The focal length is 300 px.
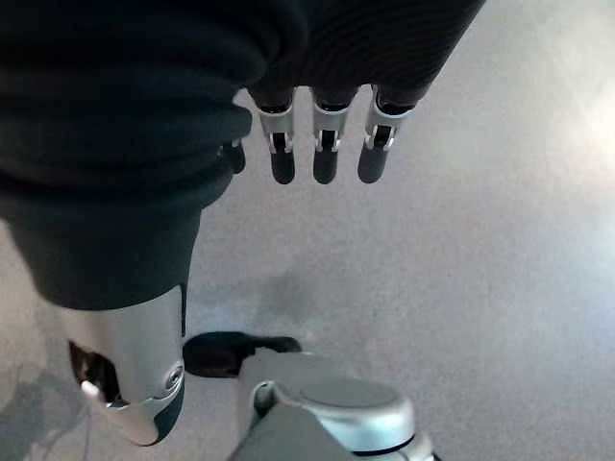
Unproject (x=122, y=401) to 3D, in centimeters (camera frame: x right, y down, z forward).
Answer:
(-6.4, 5.8, 11.3)

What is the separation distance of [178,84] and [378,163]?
0.146m

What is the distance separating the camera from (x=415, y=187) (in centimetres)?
58.9

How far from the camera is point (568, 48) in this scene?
66.3cm

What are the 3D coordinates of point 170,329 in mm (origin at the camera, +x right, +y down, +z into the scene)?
(-42, 29, 105)

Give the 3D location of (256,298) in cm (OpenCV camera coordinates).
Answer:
(-6.8, 9.5, 54.2)

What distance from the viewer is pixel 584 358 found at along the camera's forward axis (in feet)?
1.791

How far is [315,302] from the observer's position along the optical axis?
54.4 cm

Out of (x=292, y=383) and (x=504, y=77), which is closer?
(x=292, y=383)

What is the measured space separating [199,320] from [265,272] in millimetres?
142

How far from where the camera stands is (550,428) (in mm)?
522

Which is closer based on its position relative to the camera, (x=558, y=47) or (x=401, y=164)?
(x=401, y=164)

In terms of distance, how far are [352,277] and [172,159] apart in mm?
510

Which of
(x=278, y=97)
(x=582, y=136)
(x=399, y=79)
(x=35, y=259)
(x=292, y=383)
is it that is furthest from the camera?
(x=582, y=136)

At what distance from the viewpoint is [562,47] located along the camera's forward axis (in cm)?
66.3

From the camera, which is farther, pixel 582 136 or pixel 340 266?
pixel 582 136

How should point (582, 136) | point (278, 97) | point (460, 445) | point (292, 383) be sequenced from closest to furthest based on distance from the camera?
point (278, 97) → point (292, 383) → point (460, 445) → point (582, 136)

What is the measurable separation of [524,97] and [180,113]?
814 millimetres

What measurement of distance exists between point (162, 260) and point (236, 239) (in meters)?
0.481

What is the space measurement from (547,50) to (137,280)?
36.96 inches

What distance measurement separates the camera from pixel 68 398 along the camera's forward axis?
0.497 meters

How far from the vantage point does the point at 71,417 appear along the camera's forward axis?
49.2 centimetres

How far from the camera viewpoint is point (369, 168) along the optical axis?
188 mm
